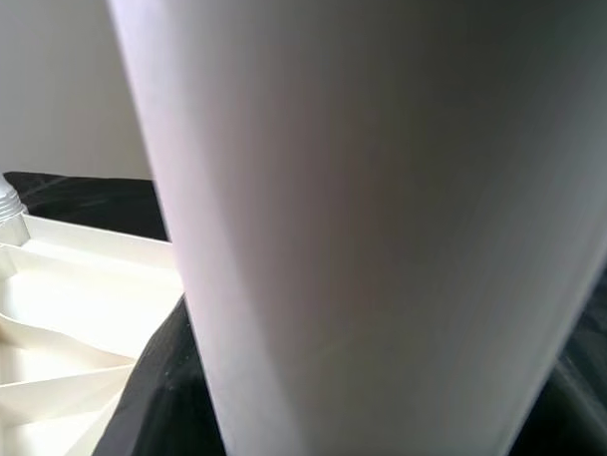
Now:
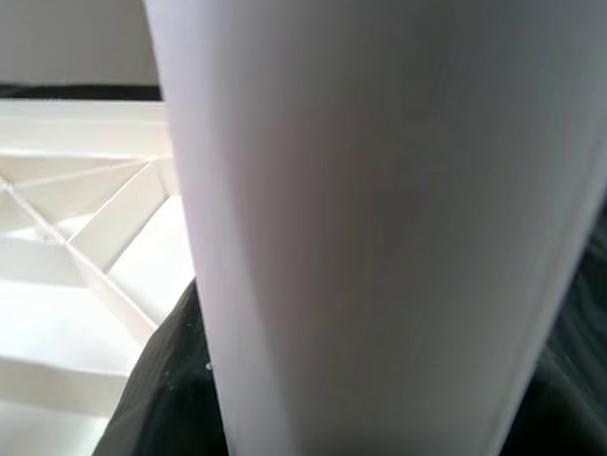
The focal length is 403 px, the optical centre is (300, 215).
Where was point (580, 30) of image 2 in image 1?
out of view
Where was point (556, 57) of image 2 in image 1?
out of view
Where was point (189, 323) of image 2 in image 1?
on the gripper
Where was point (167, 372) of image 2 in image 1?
on the gripper
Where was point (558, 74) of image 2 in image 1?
out of view
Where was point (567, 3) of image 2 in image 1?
out of view
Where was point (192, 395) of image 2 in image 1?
on the gripper
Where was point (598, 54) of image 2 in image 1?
out of view
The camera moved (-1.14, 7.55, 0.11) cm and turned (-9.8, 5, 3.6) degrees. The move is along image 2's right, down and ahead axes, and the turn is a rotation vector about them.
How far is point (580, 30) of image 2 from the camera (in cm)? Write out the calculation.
In image 1: out of view, so can't triangulate
Depth ≈ 4.1 cm
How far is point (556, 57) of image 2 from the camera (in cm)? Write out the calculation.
In image 1: out of view, so can't triangulate
Depth ≈ 4.2 cm
